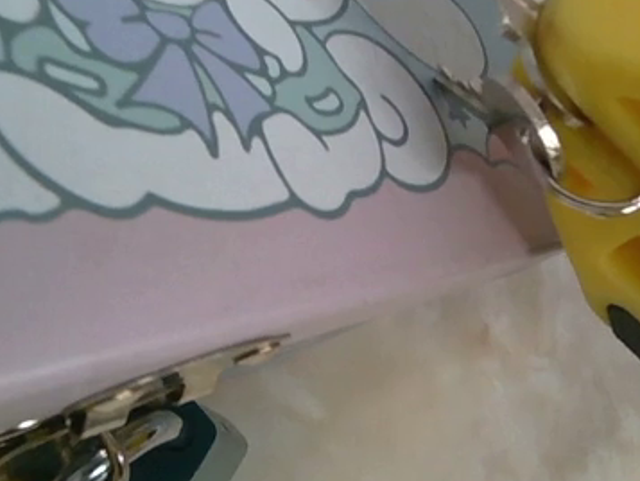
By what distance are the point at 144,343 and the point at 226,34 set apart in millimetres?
32

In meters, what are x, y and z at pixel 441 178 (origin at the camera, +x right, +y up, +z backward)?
(0.014, 0.007, -0.083)

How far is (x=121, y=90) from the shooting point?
0.180 ft

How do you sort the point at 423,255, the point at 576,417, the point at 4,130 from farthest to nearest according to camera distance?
1. the point at 576,417
2. the point at 423,255
3. the point at 4,130

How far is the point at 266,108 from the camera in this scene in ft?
0.217

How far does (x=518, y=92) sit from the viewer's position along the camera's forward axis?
0.242 ft

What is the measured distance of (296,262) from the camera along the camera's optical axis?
6.1 centimetres

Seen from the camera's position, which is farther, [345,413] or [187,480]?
[345,413]

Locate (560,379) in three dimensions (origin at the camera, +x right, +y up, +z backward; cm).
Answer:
(8.5, -4.9, -24.5)

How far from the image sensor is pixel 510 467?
20.3 centimetres

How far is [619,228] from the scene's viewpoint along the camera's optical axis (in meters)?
0.077

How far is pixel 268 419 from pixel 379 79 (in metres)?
0.089

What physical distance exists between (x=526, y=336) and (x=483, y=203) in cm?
16.6

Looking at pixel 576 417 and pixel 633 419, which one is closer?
pixel 576 417

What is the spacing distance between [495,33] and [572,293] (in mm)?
191

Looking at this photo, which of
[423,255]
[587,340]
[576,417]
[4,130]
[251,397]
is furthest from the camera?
[587,340]

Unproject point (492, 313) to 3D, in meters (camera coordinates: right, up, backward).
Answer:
(0.057, -0.024, -0.231)

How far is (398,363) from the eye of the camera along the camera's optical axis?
187 mm

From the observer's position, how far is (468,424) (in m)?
0.197

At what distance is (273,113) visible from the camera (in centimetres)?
6.6

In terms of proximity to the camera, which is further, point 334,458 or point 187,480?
point 334,458
